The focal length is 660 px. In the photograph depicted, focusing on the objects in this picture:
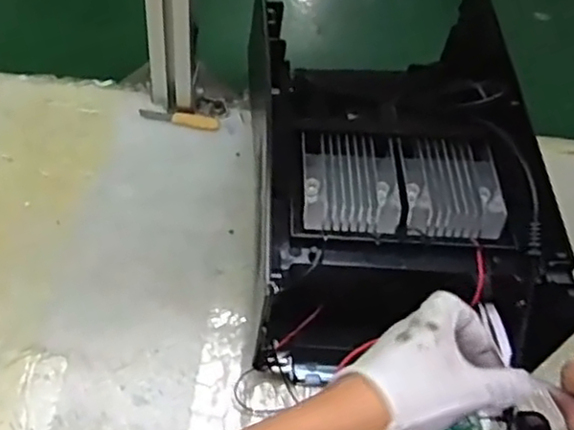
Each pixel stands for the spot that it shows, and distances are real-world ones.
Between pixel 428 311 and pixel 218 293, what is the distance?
18.9 centimetres

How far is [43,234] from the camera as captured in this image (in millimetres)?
564

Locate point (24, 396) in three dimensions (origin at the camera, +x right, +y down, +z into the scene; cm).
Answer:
(-19.9, 13.8, 47.8)

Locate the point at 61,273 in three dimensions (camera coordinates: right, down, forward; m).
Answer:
(-0.193, 0.050, 0.544)

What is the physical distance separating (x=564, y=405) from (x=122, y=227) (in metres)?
0.361

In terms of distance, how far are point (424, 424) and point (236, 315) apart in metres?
0.195

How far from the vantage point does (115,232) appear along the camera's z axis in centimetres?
57.6

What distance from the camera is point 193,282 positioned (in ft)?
1.837

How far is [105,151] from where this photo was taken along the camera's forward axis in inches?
24.51

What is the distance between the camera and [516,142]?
50.3 centimetres

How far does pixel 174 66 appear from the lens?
61.8 cm

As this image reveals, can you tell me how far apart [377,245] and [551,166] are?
245mm

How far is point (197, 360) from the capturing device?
51.5 cm

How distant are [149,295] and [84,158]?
162mm

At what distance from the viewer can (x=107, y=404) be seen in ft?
1.591

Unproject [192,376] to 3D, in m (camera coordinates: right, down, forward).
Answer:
(-0.075, 0.125, 0.507)

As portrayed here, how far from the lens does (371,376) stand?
15.27 inches

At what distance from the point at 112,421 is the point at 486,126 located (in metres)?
0.353
